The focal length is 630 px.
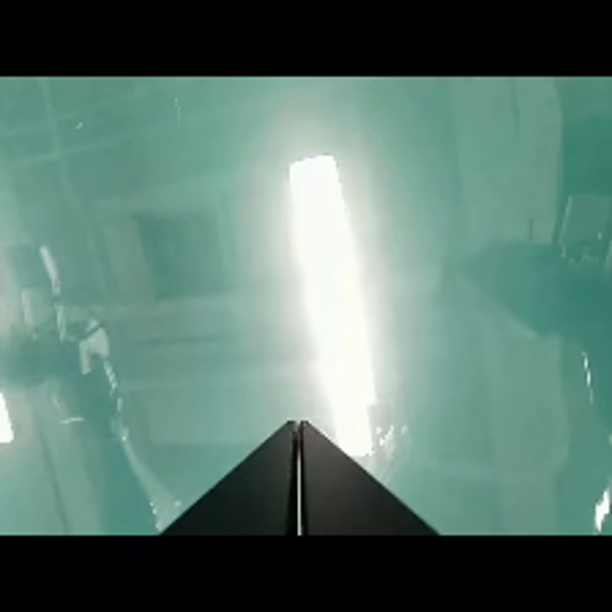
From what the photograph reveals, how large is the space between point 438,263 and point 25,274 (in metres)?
0.228

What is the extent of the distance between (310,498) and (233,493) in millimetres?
15

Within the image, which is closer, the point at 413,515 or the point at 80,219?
the point at 413,515

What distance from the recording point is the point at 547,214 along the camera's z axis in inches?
9.67

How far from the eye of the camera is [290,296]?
0.972 ft

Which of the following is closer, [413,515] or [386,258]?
[413,515]

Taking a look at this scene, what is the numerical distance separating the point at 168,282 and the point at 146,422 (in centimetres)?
8.3

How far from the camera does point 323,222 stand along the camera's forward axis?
28.1cm

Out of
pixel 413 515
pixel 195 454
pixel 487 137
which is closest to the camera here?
pixel 413 515

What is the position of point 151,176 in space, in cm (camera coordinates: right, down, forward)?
(-5.6, -8.1, 30.9)

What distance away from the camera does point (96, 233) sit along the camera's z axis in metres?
0.330

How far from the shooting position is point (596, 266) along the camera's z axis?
0.802 ft

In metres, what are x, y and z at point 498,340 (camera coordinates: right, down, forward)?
(0.099, 0.000, 0.265)

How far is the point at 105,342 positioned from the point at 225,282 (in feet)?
0.278

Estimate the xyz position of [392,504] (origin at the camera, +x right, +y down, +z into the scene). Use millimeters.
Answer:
(23, 30, 115)

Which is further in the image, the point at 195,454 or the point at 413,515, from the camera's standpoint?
the point at 195,454

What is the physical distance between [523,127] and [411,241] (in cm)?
6.0

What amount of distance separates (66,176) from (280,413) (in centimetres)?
16.6

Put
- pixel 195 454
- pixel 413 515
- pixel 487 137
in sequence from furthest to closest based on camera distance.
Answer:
pixel 195 454, pixel 487 137, pixel 413 515

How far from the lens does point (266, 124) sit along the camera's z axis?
28.0cm

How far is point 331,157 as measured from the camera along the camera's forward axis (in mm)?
272

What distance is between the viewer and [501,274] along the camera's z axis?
25.8 cm

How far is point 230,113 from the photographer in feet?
0.934
